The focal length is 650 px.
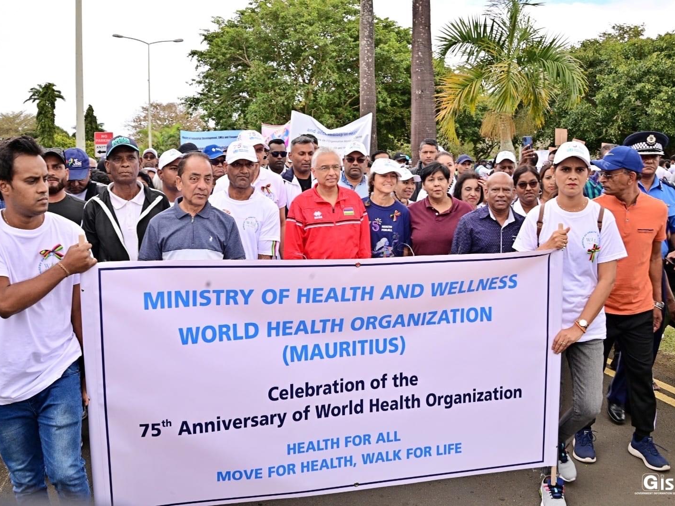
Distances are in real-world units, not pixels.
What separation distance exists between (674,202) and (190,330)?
158 inches

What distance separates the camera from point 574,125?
3128 centimetres

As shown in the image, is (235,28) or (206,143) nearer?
(206,143)

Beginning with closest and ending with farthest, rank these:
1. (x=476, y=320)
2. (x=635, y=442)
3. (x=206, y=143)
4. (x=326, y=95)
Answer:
(x=476, y=320)
(x=635, y=442)
(x=206, y=143)
(x=326, y=95)

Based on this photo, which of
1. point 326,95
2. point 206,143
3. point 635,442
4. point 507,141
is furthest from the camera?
point 326,95

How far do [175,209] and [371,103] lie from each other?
10.2 meters

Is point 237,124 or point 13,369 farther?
point 237,124

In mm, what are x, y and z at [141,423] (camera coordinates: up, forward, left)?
(-838, 3172, 961)

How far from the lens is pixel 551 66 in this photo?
40.9 feet

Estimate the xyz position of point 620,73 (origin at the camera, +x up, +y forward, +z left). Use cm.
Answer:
(808, 2938, -1277)

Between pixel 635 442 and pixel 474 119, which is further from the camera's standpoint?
pixel 474 119

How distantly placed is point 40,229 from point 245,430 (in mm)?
1394

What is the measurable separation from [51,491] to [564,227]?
3.40 m

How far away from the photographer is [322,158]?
4546mm

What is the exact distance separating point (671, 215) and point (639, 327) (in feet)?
4.94

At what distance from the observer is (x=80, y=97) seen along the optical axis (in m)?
15.0

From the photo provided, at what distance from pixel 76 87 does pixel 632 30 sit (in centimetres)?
3471

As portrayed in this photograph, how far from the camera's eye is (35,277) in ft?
8.97

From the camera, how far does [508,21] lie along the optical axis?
1267 centimetres

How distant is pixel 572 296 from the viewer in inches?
146

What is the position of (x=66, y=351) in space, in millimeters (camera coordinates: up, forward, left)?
(-449, 2944, 1239)

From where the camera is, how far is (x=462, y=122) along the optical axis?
113 feet

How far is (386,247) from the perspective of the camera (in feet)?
16.4
